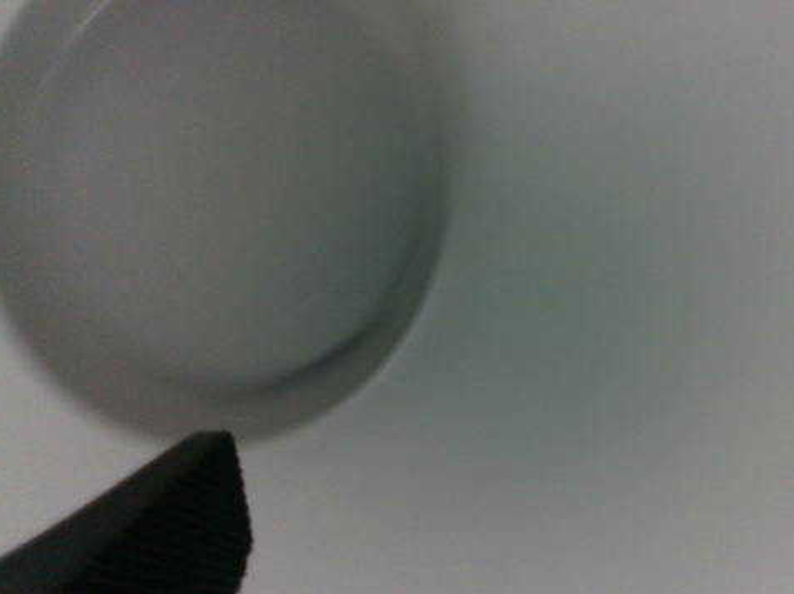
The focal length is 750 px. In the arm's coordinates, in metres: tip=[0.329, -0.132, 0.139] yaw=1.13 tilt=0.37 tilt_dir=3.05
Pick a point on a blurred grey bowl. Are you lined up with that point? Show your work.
Blurred grey bowl: pixel (198, 217)
Where the gripper would land: (586, 389)
Error right in the picture ≈ -0.152 m
Error up in the picture ≈ 0.067 m
Picture right, in the arm's axes = (cos(yaw), sin(yaw)) = (cos(1.13), sin(1.13)) = (0.427, 0.904)
Picture up, in the arm's axes = (-sin(yaw), cos(yaw)) = (-0.904, 0.427)
Move = error right × picture right + error up × picture up = -0.152 × (0.427, 0.904) + 0.067 × (-0.904, 0.427) = (-0.125, -0.109) m
Target = tip + move = (0.329, -0.132) + (-0.125, -0.109) = (0.204, -0.241) m
Distance to move = √((-0.125)² + (-0.109)²) = 0.166 m
Lined up (within 0.02 m)? 0.166 ≥ 0.02, so no
